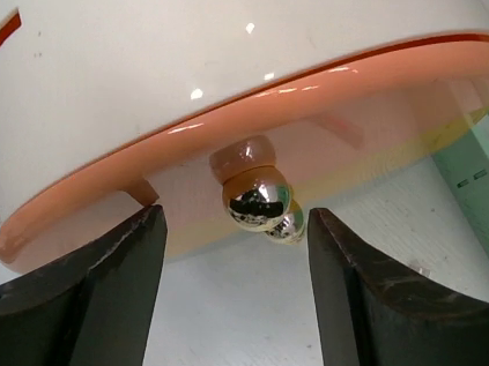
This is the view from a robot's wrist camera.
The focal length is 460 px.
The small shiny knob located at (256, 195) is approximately 0.8 in in width.
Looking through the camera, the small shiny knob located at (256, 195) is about 5.7 in away.
